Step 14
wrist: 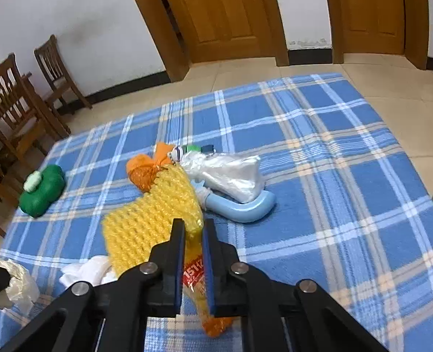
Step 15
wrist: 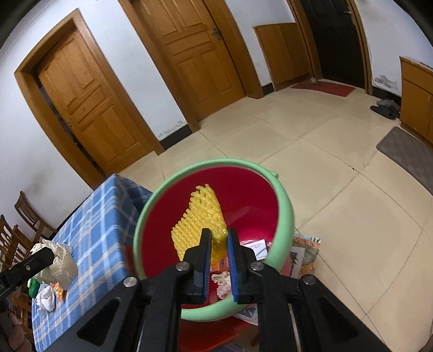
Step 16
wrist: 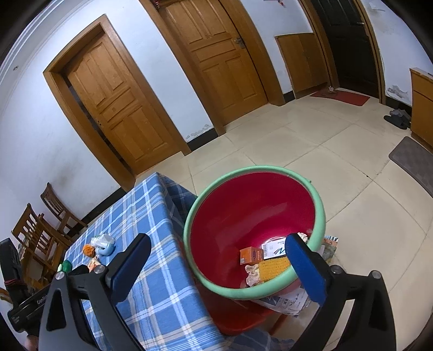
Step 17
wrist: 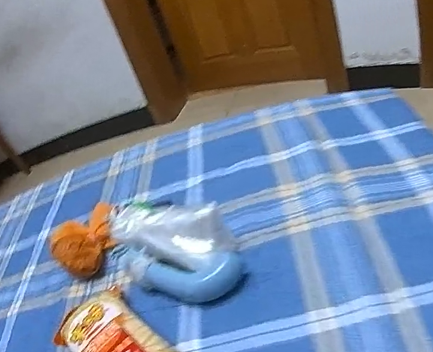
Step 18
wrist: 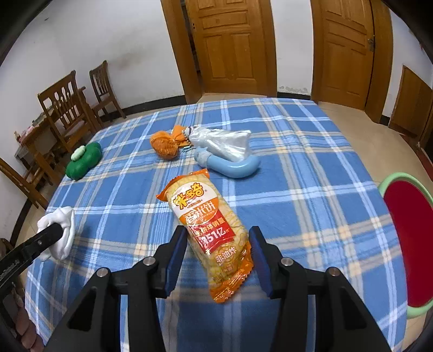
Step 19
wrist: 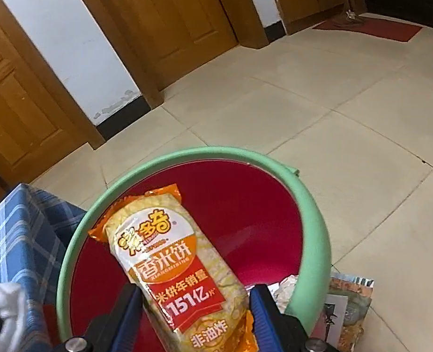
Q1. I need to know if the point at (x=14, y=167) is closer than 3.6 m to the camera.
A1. yes

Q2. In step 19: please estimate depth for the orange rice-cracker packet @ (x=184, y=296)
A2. Approximately 0.10 m.

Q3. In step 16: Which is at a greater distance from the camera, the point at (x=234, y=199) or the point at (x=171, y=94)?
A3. That's the point at (x=171, y=94).

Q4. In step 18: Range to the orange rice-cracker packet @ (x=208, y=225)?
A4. Maybe 0.11 m.

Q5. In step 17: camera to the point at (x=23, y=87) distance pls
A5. Roughly 1.93 m from the viewpoint.

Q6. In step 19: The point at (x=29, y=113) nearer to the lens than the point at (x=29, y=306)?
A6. no

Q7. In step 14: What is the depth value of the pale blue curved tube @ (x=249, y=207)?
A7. That's 0.17 m.

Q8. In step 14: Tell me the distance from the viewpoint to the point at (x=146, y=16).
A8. Looks like 1.31 m.

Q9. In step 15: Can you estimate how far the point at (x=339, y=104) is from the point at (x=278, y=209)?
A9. Around 1.69 m, point to point.

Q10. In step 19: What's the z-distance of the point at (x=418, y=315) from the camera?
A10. It's roughly 0.49 m from the lens.

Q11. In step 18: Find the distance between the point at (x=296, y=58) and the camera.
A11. Depth: 1.03 m.

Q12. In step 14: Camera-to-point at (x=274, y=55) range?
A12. The camera is 1.47 m from the point at (x=274, y=55).

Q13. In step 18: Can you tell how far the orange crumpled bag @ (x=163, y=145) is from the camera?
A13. The orange crumpled bag @ (x=163, y=145) sits about 0.20 m away.

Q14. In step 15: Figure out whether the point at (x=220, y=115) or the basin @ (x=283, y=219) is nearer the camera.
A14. It looks like the basin @ (x=283, y=219) is nearer.

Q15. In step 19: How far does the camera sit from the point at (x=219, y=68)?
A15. Looks like 1.89 m.

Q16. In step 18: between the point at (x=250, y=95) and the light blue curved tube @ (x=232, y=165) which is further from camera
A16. The point at (x=250, y=95) is the more distant one.

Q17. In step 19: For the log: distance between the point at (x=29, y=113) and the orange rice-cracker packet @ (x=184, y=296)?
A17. It comes to 2.03 m.

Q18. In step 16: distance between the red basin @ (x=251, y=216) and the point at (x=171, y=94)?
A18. About 1.55 m apart.

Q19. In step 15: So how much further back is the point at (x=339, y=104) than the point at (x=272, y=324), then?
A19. I'd say 1.19 m.

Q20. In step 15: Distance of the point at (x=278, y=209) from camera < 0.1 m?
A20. no

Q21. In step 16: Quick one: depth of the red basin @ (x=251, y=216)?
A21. I'd say 0.41 m.

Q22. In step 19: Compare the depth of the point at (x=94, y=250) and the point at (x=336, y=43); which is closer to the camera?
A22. The closer one is the point at (x=94, y=250).

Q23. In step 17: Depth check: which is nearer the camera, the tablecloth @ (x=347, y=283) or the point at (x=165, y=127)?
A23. The tablecloth @ (x=347, y=283) sits closer.

